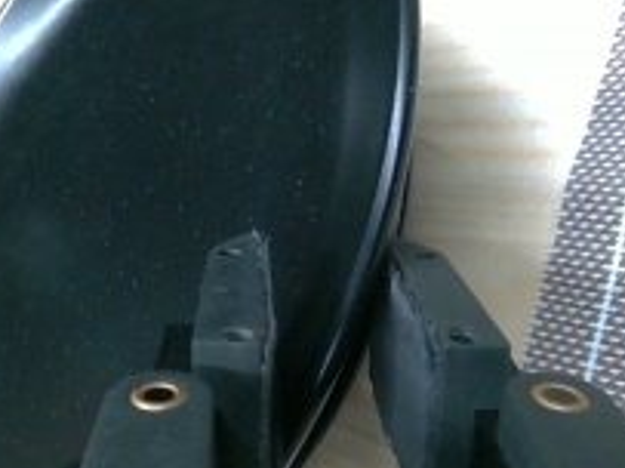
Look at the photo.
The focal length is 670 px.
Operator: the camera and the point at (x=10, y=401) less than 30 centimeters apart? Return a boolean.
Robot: true
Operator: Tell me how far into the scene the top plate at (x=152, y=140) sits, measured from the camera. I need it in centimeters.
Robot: 19.9 centimeters, roughly.
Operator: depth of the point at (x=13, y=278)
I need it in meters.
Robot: Roughly 0.212 meters.
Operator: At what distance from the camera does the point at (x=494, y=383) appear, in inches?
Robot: Its depth is about 2.9 inches.
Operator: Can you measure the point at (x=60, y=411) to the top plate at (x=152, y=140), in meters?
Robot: Straight line: 0.083 meters.
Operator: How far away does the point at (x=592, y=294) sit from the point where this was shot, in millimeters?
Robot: Around 132 millimeters.
